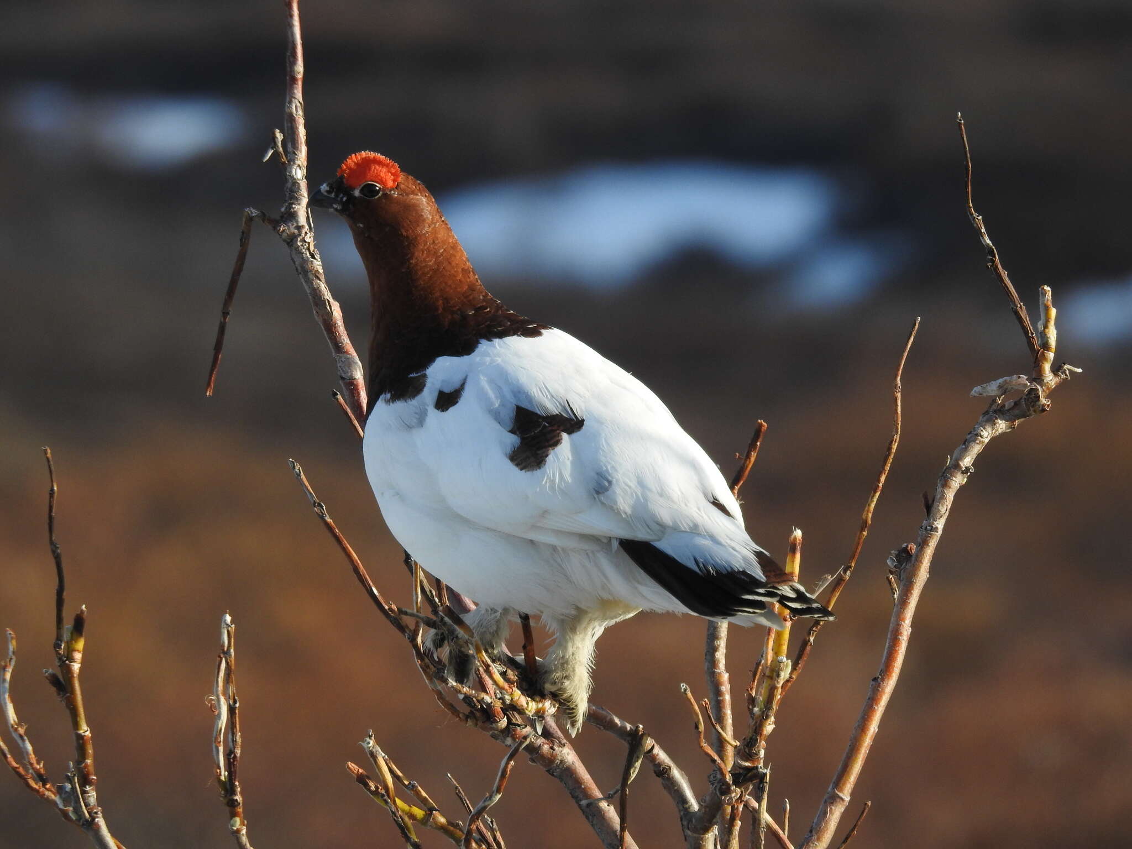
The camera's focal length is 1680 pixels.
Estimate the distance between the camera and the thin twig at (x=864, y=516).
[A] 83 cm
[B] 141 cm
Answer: [A]
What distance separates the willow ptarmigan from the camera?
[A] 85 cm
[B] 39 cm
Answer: [A]
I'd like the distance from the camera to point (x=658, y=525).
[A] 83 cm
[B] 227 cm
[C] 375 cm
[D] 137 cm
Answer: [A]
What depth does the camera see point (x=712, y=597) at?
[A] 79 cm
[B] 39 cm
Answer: [A]
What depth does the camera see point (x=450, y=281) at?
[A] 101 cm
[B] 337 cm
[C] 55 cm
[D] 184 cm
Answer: [A]
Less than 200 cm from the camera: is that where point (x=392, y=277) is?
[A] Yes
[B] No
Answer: [A]
